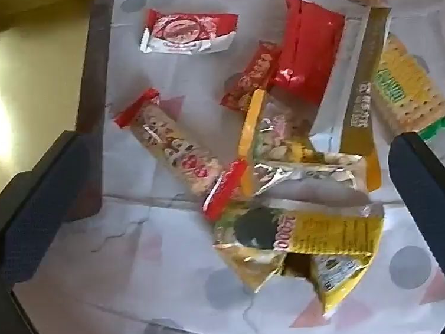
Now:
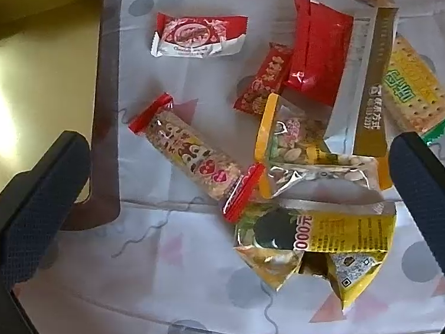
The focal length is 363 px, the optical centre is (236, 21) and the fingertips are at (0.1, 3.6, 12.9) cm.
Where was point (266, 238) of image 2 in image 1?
[246, 237]
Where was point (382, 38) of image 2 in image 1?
[373, 37]
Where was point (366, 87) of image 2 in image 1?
[354, 85]
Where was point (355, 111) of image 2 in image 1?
[342, 109]
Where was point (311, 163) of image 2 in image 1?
[297, 161]
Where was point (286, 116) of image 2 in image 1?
[272, 113]
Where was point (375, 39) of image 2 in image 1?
[366, 38]
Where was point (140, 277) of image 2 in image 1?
[119, 274]
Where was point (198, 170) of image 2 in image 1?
[180, 165]
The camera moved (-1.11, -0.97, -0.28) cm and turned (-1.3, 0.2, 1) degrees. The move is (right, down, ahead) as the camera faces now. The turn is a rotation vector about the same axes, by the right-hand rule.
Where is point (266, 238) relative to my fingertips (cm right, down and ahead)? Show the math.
Same point in image 1: (246, 237)
Lens distortion: too large to triangulate
Estimated depth ~ 19.5 cm
Right of the camera ~ 1.9 cm
Down from the camera ~ 13.5 cm
Offset = (right, down, depth) - fingertips = (1.9, 13.5, 19.5) - (0.1, 3.6, 12.9) = (1.8, 9.9, 6.6) cm
If I closed now, would that point be between the fingertips? no
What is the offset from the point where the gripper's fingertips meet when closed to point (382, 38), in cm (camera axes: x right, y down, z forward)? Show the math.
Same point in image 1: (373, 37)
Lens distortion: small
Without the rotation = (373, 37) rotated by (1.3, -0.2, -1) degrees = (372, 26)
Parallax in y = 26 - 38 = -12 px
Pixels from centre = 26 - 21 = 5 px
Depth = (focal length * move down - pixels from centre * move ahead) / parallax = (363 * (-0.97) - 5 * (-0.28)) / (-12) = (-352.11 - (-1.4)) / (-12) = -350.71 / (-12) = 29.2 cm
Right of the camera ~ 12.5 cm
Down from the camera ~ 1.5 cm
Offset = (right, down, depth) - fingertips = (12.5, 1.5, 29.2) - (0.1, 3.6, 12.9) = (12.4, -2.1, 16.3) cm
If I closed now, would that point be between the fingertips? no
